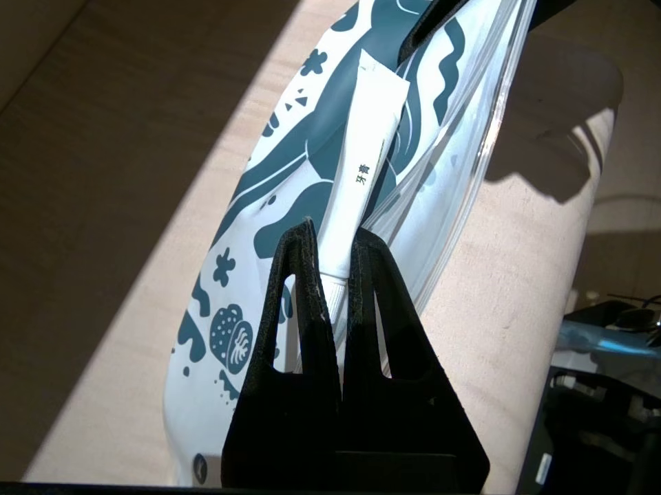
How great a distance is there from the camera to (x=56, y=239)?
9.85 inches

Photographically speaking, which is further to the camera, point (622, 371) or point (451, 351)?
point (622, 371)

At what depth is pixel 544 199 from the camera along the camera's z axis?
0.253 metres

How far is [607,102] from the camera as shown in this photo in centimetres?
26.7

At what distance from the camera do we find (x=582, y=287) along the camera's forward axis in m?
0.950

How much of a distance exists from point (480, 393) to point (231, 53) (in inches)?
10.47

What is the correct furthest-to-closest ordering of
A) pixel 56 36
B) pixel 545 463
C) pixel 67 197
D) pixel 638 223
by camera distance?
pixel 638 223 → pixel 545 463 → pixel 56 36 → pixel 67 197

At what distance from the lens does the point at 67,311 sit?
234 millimetres

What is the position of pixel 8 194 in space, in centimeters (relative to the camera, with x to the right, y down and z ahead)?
(-20.0, -3.3, 26.2)

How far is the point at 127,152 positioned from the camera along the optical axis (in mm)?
276

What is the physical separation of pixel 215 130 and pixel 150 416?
0.572ft

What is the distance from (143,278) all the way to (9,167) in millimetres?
125

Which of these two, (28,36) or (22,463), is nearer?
(22,463)

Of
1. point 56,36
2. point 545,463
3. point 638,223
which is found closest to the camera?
point 56,36

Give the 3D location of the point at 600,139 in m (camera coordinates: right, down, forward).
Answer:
(0.151, -0.060, 0.262)

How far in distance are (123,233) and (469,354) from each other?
0.202m

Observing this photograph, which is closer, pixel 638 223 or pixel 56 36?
pixel 56 36

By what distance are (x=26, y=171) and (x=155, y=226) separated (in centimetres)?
9.9

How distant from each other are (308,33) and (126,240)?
0.621ft

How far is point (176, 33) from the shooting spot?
31.7 centimetres

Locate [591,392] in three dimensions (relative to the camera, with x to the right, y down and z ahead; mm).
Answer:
(386, 217, 690)

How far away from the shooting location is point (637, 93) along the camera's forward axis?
43.29 inches

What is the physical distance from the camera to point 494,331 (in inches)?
9.23
